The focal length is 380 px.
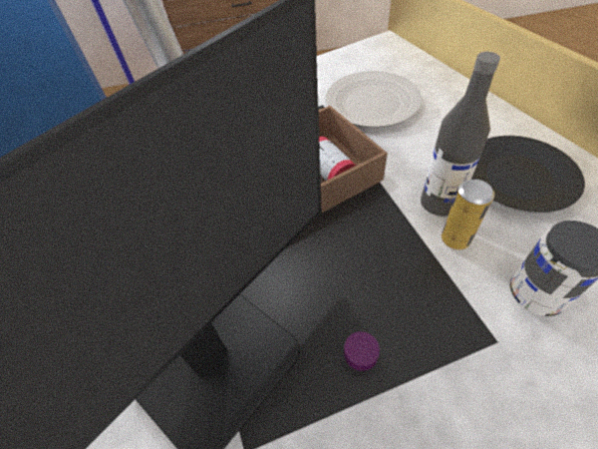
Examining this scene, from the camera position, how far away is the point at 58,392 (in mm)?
335

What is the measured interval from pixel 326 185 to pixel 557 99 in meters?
0.56

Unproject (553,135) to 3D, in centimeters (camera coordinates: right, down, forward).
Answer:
(57.5, -20.1, 86.2)

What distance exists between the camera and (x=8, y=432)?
31.2cm

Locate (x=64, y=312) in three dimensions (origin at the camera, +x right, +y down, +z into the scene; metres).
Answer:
(-0.185, 0.070, 0.298)

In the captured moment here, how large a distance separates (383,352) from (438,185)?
0.31 m

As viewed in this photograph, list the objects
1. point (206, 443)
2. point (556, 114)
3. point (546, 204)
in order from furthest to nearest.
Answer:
point (556, 114), point (546, 204), point (206, 443)

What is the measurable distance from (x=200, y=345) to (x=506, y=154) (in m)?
0.73

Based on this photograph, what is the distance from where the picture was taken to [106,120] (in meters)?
0.25

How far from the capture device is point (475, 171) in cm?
79.2

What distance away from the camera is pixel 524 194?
75.6cm

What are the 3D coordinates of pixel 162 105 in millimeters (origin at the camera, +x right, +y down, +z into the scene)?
(-100, -87, 279)

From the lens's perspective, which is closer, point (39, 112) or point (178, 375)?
point (178, 375)

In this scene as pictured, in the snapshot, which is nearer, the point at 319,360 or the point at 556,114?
the point at 319,360

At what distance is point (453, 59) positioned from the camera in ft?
3.40

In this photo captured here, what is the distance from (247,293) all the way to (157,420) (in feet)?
0.75

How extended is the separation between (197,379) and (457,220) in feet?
1.59

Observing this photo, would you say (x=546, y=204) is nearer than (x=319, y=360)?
No

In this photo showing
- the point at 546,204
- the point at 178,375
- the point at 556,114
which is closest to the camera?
the point at 178,375

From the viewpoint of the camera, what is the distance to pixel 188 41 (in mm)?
2195

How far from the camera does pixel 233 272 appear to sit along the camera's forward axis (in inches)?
18.53

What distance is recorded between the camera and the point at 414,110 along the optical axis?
919 mm

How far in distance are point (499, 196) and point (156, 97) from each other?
689 millimetres
